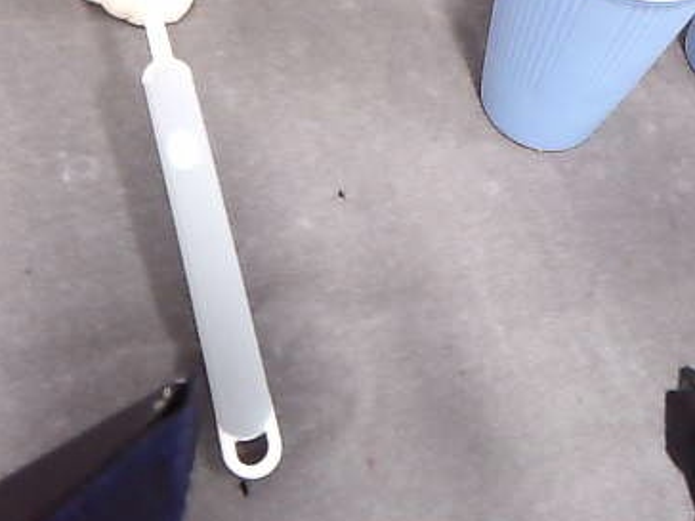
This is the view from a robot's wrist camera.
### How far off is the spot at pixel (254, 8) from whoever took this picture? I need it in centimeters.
39cm

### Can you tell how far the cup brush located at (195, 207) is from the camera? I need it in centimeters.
32cm

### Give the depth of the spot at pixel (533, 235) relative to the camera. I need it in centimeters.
35cm

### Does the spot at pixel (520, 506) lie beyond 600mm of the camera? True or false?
false

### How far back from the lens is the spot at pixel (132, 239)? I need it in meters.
0.33m

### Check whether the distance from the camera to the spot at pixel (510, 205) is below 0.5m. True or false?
true

